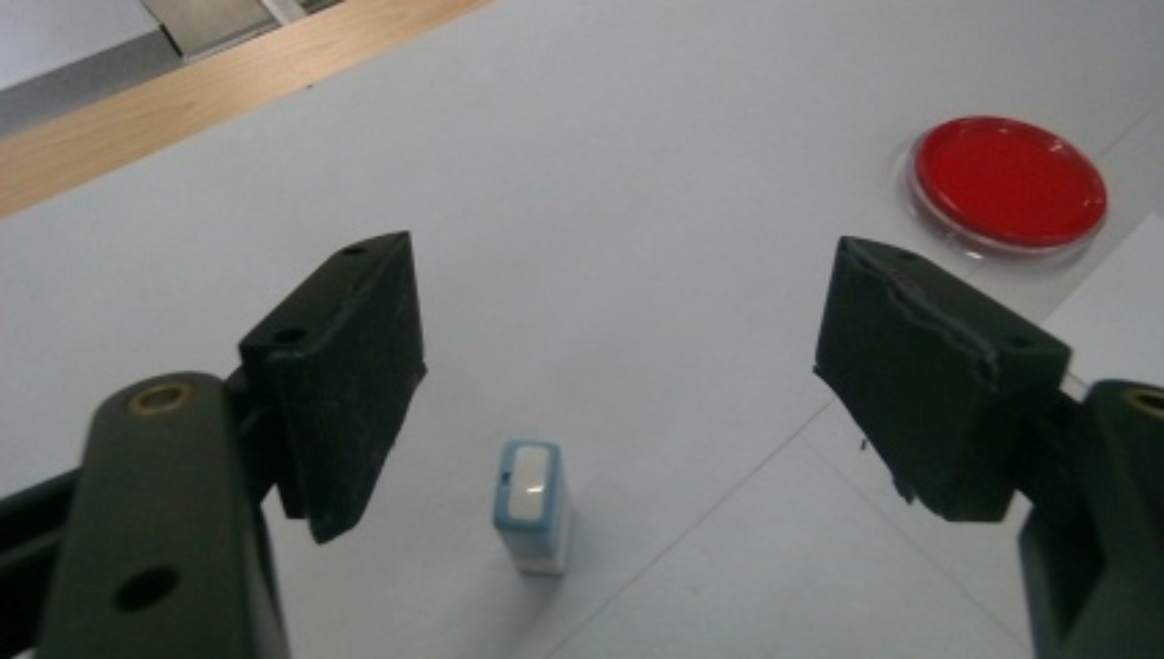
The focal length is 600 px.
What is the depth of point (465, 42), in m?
0.33
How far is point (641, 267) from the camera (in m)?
0.25
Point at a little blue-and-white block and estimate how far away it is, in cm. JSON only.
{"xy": [533, 503], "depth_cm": 14.0}
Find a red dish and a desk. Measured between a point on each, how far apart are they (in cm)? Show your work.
Red dish: at (1008, 182), depth ≈ 25.6 cm
Desk: at (619, 177), depth ≈ 27.7 cm
Difference across the image ≈ 16.8 cm
Depth difference = 27.7 - 25.6 = 2.1 cm
Straight-line distance = sqrt(difference across the image^2 + depth difference^2) = sqrt(16.8^2 + 2.1^2) = 16.9 cm
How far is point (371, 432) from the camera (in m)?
0.09
